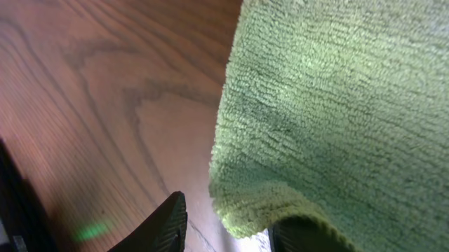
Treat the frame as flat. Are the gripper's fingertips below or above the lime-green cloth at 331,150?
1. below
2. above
1.
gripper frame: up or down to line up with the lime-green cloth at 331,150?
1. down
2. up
2.
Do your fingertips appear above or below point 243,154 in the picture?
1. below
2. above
1.
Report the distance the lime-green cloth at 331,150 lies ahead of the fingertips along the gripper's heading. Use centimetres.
0.5 centimetres
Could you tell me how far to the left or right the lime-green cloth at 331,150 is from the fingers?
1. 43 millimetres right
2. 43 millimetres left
1.
